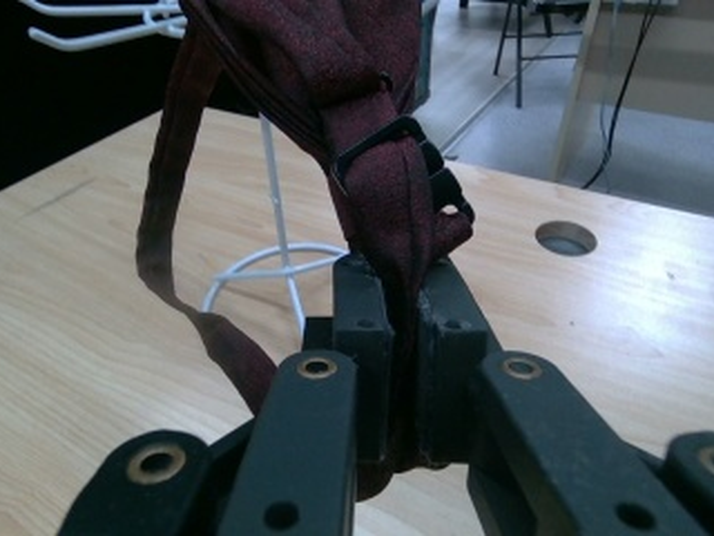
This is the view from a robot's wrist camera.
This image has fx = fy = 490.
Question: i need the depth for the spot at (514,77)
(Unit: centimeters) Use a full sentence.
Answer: In camera coordinates, the spot at (514,77) has a depth of 257.6 cm.

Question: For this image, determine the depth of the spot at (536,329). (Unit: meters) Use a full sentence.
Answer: The camera is separated from the spot at (536,329) by 0.336 m.

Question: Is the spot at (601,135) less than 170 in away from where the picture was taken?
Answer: yes

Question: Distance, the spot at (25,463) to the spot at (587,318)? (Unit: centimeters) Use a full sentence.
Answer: The spot at (25,463) and the spot at (587,318) are 36.8 cm apart.

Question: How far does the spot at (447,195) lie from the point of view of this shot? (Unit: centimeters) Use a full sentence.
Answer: The spot at (447,195) appears at a camera distance of 9.7 cm.

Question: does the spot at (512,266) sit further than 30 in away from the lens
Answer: no

